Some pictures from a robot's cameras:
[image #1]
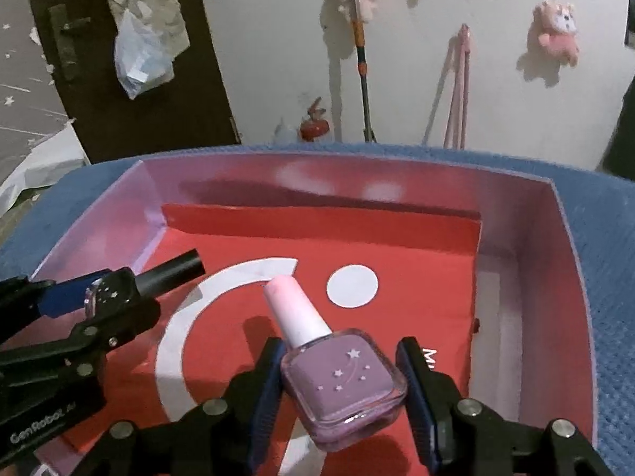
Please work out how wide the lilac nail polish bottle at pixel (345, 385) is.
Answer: Around 33 mm across.
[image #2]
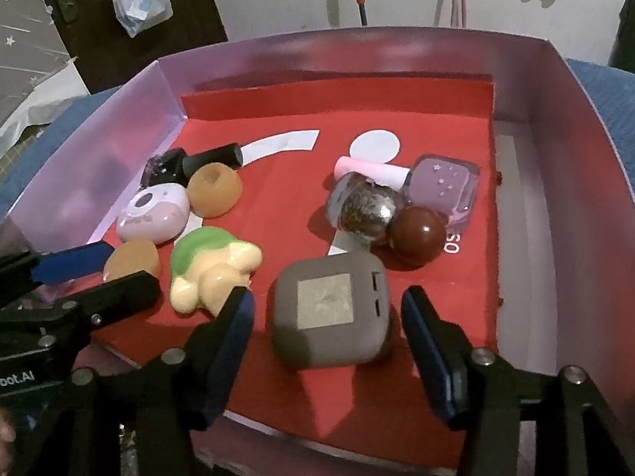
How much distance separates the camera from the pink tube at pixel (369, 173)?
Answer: Roughly 170 mm.
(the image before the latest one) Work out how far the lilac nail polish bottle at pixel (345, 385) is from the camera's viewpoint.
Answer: Depth: 97 mm.
